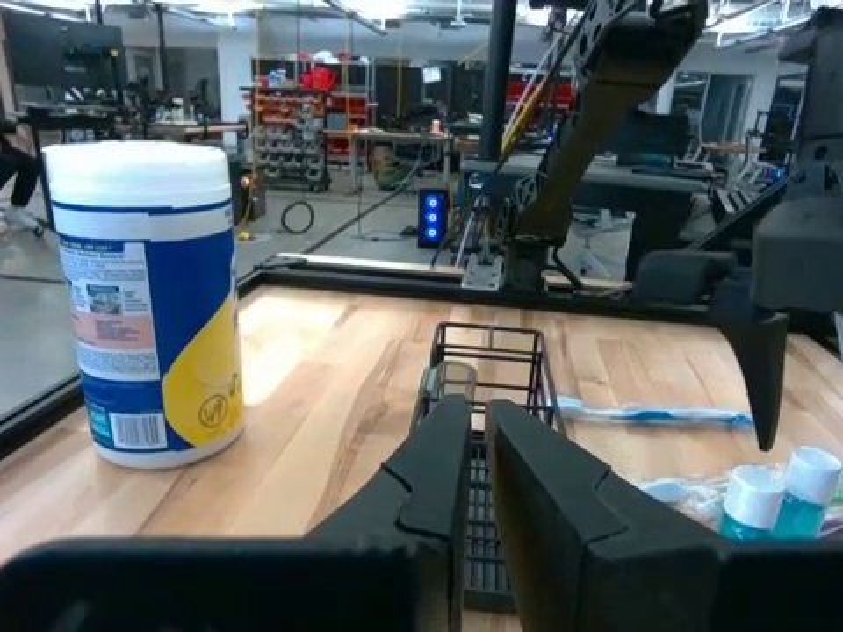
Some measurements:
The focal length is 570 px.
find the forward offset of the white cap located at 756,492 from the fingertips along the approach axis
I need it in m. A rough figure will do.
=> 0.14
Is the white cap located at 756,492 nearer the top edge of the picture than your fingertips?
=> no
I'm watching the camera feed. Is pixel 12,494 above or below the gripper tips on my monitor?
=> below
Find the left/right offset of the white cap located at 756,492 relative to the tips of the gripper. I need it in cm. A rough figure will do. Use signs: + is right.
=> 15
